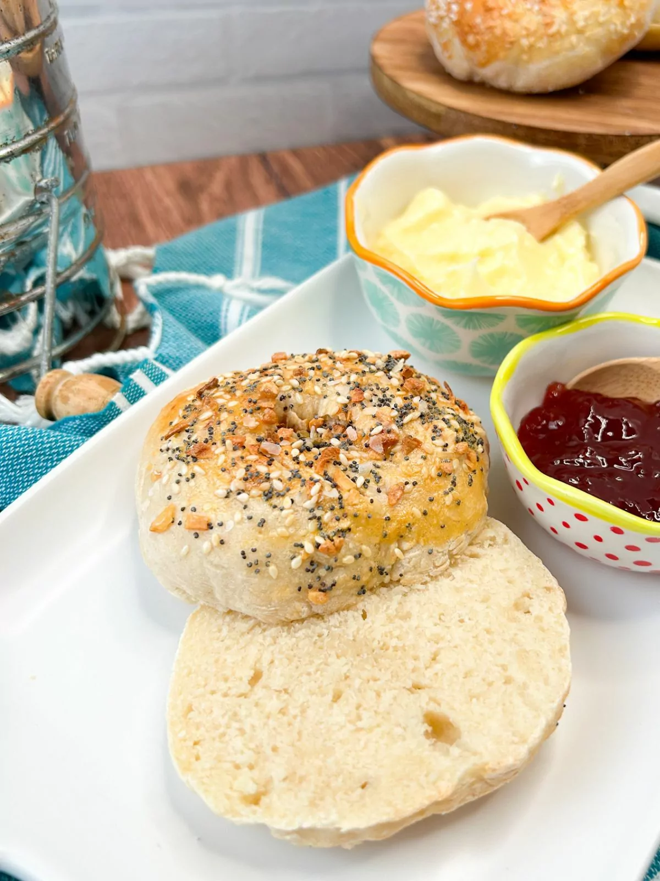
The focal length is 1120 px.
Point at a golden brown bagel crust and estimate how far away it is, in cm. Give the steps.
Pixel: (308, 484)
Edges: (139, 518), (485, 449)
Apparent size = sqrt((485 - 139)^2 + (518 - 449)^2) = 353 px
Real size ≈ 9.6 cm
Depth = focal length * real size / apparent size = 1120 * 9.6 / 353 = 30.5 cm
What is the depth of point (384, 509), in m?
0.303
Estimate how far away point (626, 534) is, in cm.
29.9
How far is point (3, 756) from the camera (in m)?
0.286
